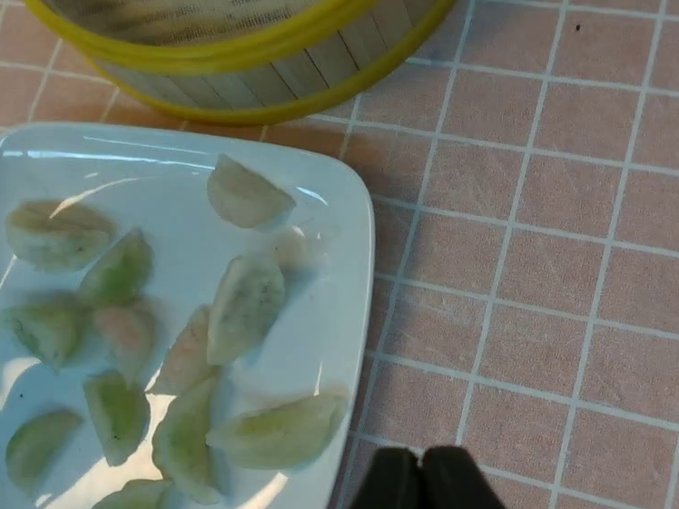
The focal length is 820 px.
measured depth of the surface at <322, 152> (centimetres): 44
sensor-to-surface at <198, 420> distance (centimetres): 41
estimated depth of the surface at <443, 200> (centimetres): 42
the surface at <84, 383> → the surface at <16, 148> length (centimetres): 14
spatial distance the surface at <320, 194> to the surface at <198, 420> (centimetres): 13
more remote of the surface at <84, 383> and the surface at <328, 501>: surface at <84, 383>
